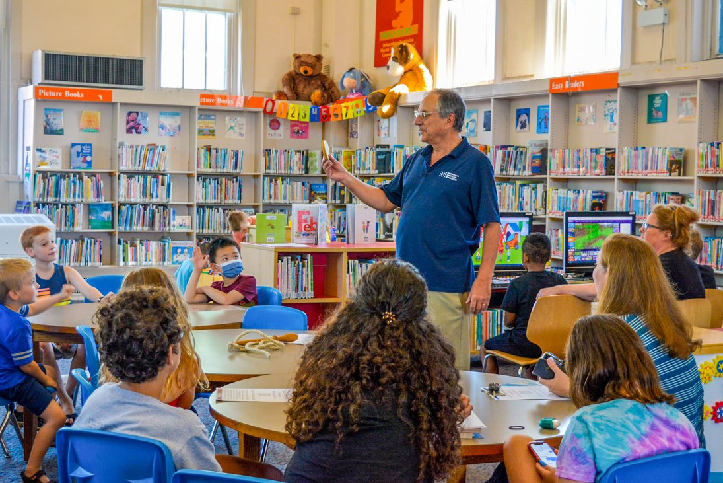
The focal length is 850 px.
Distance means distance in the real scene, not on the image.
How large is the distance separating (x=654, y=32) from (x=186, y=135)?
18.4ft

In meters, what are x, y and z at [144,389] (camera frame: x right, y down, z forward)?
(-0.56, 0.38, 2.17)

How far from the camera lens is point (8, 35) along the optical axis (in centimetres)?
997

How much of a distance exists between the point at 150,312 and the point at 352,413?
0.64m

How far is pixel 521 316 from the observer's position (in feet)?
17.3

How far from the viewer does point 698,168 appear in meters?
6.75

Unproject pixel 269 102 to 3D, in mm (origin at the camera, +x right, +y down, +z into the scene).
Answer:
(-1153, -1729, 10597)

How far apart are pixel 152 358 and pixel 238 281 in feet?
9.56

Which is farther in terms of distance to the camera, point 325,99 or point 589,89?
point 325,99

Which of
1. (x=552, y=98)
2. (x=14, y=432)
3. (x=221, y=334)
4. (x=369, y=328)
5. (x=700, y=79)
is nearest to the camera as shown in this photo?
(x=369, y=328)

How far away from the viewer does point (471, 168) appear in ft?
11.4

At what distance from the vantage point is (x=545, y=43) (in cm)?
867

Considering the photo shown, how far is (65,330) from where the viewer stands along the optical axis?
381cm

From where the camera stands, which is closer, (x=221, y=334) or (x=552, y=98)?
(x=221, y=334)

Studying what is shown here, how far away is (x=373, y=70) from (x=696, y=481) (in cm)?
919

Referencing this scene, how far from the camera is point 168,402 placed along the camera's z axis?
107 inches

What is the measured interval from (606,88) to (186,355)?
19.4 ft

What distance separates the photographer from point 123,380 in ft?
7.05

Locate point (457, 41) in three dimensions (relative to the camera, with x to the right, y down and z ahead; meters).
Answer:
(1.10, -2.28, 9.74)

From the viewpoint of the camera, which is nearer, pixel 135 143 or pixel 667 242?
pixel 667 242

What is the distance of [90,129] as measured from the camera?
32.5ft

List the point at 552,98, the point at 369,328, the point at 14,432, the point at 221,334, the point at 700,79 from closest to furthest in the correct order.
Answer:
the point at 369,328 → the point at 221,334 → the point at 14,432 → the point at 700,79 → the point at 552,98

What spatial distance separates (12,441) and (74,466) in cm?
267
